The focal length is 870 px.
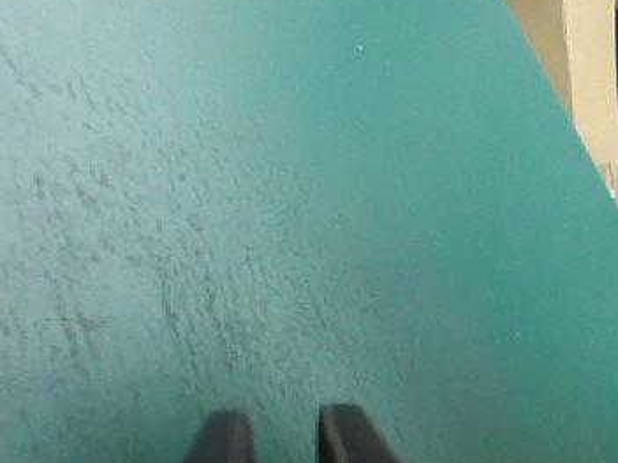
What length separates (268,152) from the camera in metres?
0.484

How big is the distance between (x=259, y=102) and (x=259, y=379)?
18.5 cm

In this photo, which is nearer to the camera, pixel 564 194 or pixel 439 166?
pixel 439 166

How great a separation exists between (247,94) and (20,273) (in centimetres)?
21.5

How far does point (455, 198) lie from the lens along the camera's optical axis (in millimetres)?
635

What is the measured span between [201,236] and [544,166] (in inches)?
19.45

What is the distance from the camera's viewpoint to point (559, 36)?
1617mm

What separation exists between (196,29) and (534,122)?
46.3 centimetres

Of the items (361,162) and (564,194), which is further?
(564,194)

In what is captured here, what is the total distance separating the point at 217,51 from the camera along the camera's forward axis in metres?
0.501

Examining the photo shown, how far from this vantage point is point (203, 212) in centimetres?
41.6

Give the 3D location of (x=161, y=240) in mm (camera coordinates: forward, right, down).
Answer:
(385, -66, 4)

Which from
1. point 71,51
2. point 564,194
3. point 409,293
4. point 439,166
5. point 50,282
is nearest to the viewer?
point 50,282

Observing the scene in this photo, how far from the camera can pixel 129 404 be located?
1.074 feet

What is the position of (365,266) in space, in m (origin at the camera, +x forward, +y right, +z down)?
(0.497, 0.032, 0.020)

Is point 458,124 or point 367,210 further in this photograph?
point 458,124

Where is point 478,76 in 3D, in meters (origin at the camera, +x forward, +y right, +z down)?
(0.809, 0.155, -0.142)

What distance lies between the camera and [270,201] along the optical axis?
46.0cm

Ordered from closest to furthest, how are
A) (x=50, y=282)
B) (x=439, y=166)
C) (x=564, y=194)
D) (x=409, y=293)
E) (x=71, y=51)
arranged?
(x=50, y=282) < (x=71, y=51) < (x=409, y=293) < (x=439, y=166) < (x=564, y=194)

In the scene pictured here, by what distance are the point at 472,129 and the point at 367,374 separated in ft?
1.139

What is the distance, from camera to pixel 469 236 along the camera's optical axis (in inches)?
24.37

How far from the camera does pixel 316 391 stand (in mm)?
408

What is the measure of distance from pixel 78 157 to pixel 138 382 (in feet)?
0.345
